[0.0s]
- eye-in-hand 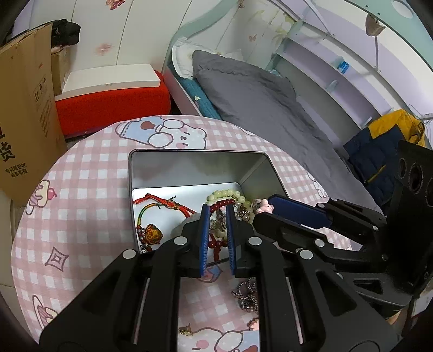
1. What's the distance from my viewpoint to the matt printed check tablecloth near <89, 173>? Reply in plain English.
The matt printed check tablecloth near <89, 173> sits 0.148 metres from the camera.
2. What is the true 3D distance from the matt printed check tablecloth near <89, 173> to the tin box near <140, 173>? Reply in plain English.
The tin box near <140, 173> lies at a distance from the matt printed check tablecloth near <89, 173> of about 0.074 metres.
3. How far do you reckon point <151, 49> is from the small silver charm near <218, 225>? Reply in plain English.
The 3D distance between point <151, 49> and the small silver charm near <218, 225> comes to 1.270 metres.
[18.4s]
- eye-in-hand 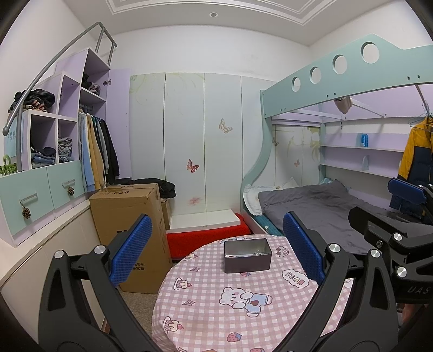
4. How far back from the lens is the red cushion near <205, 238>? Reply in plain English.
The picture puts the red cushion near <205, 238> at a depth of 1.344 metres.
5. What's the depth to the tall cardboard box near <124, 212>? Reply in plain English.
Seen from the camera, the tall cardboard box near <124, 212> lies at a depth of 0.849 metres.
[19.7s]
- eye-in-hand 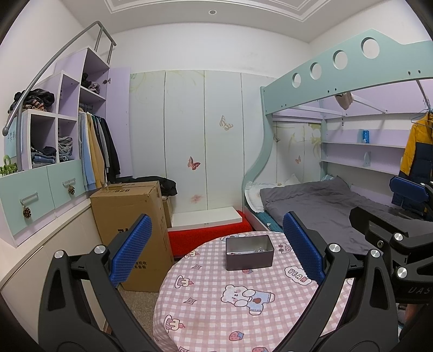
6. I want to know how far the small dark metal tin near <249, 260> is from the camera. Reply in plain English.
In this image, the depth of the small dark metal tin near <249, 260> is roughly 0.421 metres.
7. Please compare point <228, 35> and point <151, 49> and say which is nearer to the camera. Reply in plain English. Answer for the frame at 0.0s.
In the comparison between point <228, 35> and point <151, 49>, the closer to the camera is point <151, 49>.
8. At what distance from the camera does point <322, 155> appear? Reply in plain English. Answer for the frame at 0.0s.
The z-distance from the camera to point <322, 155> is 0.881 metres.
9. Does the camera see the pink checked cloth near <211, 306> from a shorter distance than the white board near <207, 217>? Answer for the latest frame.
yes
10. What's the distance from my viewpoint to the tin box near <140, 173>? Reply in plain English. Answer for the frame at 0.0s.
The picture puts the tin box near <140, 173> at a depth of 0.143 metres.
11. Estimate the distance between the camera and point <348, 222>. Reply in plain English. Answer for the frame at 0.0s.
By my estimate, point <348, 222> is 0.103 metres from the camera.
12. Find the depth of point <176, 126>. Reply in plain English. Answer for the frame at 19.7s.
Point <176, 126> has a depth from the camera of 1.530 metres.
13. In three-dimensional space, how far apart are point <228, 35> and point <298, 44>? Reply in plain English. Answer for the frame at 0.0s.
Measured in 3D, the distance from point <228, 35> to point <298, 44> is 0.783 metres.
